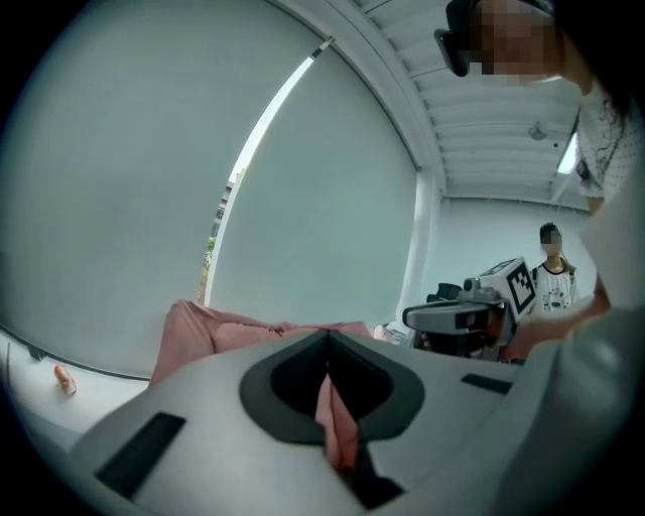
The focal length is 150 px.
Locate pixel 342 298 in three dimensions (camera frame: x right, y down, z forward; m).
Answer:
(0.107, 0.259, 0.909)

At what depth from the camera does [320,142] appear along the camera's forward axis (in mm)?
668

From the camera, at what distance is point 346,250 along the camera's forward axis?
2.894ft

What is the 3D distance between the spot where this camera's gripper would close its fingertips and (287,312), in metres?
0.62

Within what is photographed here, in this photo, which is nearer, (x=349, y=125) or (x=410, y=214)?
(x=349, y=125)

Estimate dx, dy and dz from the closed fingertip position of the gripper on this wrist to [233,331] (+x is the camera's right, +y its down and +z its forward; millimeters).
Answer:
(-255, 148, 241)

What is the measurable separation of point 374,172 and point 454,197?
219.6 centimetres

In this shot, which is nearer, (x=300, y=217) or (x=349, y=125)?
(x=300, y=217)

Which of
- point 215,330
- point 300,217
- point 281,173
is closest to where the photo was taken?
point 215,330

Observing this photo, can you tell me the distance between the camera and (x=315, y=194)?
27.23 inches

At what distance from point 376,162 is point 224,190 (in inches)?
41.60

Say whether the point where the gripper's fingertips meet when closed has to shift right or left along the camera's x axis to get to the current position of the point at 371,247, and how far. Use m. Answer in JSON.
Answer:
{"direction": "right", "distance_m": 0.328}

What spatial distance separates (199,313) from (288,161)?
0.64 meters

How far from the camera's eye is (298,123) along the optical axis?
56.9cm

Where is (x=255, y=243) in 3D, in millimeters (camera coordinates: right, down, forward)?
(-258, -50, 537)

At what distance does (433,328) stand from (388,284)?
50.54 inches

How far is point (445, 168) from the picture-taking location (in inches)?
70.45

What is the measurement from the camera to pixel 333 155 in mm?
731

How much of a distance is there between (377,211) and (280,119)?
0.85 metres

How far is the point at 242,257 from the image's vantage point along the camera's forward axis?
0.51 metres

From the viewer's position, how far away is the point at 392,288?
4.633ft

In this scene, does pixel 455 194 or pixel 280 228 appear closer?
pixel 280 228

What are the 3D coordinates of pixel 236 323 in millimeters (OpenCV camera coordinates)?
(-253, 190, 379)

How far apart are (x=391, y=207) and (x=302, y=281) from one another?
1022 millimetres

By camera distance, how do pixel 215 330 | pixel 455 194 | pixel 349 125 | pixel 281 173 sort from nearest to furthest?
pixel 215 330, pixel 281 173, pixel 349 125, pixel 455 194

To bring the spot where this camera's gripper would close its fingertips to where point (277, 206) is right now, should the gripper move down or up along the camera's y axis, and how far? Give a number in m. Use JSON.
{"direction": "up", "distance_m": 0.256}

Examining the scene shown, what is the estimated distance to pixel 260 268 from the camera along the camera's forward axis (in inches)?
22.12
